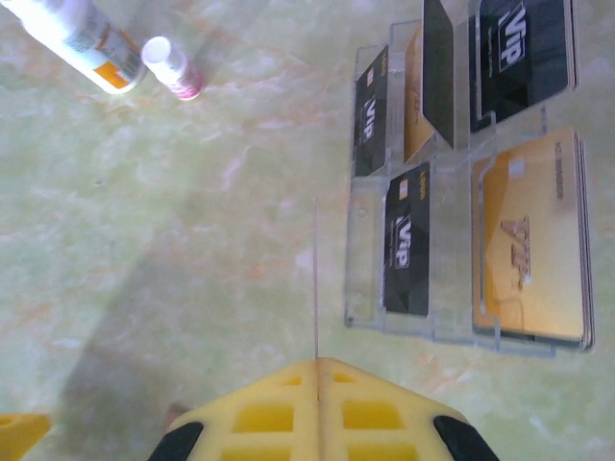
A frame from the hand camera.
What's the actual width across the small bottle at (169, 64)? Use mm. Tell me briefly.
Close to 29 millimetres.
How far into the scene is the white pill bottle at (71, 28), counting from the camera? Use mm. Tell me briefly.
Close to 275 millimetres.
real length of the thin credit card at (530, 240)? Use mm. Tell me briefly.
Probably 89 millimetres.
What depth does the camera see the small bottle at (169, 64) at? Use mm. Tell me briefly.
About 289 millimetres.
